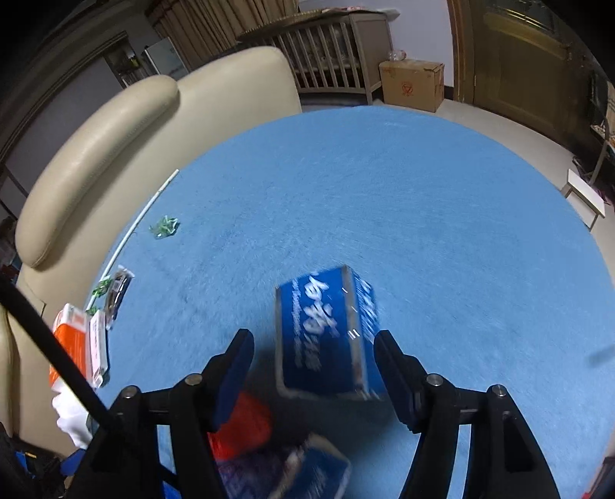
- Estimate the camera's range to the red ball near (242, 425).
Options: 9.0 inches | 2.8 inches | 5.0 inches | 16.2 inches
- 5.0 inches
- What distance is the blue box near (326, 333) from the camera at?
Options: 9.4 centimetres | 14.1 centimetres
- 14.1 centimetres
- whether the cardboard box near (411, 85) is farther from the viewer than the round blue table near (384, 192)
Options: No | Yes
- Yes
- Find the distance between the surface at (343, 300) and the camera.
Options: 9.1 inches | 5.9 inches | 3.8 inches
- 5.9 inches
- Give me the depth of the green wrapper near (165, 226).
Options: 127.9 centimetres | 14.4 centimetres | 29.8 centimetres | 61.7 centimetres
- 29.8 centimetres
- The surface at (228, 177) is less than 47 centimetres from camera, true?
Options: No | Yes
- Yes
